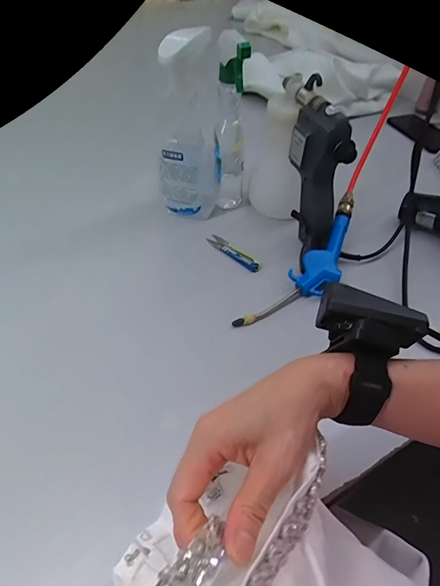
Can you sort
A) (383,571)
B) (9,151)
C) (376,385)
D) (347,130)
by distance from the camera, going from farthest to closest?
(9,151) > (347,130) > (383,571) > (376,385)

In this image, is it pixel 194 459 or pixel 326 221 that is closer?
pixel 194 459

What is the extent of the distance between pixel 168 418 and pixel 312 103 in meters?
0.67

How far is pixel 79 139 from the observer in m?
0.72

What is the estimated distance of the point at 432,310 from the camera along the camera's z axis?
0.84m

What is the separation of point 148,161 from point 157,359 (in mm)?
408

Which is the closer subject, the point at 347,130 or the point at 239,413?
the point at 239,413

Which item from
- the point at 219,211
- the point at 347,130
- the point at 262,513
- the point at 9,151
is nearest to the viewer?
the point at 262,513

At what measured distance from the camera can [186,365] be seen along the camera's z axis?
0.81 metres

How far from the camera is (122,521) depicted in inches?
31.58

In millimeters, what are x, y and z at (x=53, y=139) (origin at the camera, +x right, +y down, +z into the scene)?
(-320, -295, 737)

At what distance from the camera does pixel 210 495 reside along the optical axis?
12.69 inches

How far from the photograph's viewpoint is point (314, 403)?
0.776 ft

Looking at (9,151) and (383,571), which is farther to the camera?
(9,151)

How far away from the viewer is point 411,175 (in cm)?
56.3

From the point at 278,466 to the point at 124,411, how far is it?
689 millimetres

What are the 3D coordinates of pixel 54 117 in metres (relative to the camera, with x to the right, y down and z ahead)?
(-0.311, -0.330, 0.721)

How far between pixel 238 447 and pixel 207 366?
561 millimetres

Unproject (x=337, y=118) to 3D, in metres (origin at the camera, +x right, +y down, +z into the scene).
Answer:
(0.135, -0.200, 0.442)

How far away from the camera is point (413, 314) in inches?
10.38

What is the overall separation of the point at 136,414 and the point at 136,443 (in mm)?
61

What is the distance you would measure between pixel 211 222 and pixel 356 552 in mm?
499

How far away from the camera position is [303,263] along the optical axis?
0.53 metres
